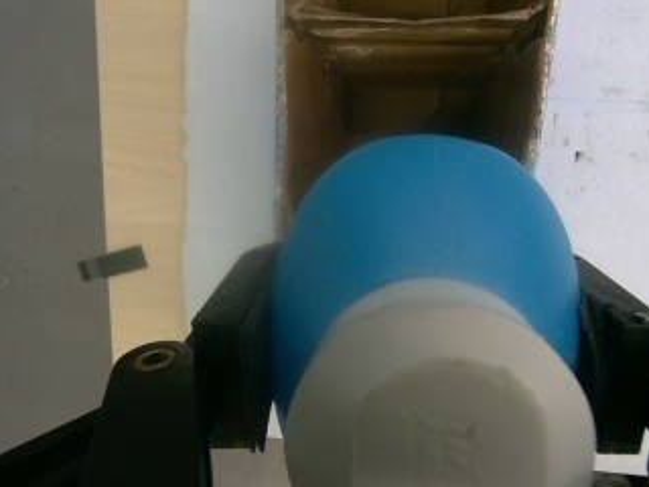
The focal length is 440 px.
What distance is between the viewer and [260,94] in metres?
0.348

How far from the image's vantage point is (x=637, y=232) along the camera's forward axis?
12.33 inches

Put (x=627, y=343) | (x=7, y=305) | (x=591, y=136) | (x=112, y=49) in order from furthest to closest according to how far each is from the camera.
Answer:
(x=7, y=305) → (x=112, y=49) → (x=591, y=136) → (x=627, y=343)

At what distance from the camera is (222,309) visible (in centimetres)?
7.8

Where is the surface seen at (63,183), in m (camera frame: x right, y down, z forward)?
(-0.621, -0.143, 1.105)

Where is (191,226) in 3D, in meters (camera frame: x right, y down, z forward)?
(-0.110, -0.014, 0.378)

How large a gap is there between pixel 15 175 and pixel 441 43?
122.1 centimetres

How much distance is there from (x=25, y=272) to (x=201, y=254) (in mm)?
1013

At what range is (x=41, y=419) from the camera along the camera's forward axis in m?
1.236

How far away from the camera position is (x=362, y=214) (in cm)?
7.7

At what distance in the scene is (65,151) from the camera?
109.1cm

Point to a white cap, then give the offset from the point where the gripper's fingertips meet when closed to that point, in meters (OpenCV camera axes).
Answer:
(445, 404), offset (-0.005, 0.011, -0.062)

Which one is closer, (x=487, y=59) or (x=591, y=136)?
(x=487, y=59)

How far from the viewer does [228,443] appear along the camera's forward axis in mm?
78

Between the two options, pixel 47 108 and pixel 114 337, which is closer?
pixel 114 337

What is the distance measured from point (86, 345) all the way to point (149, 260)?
92.5 centimetres

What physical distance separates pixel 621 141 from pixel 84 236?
114.3cm

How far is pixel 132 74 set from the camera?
375 mm
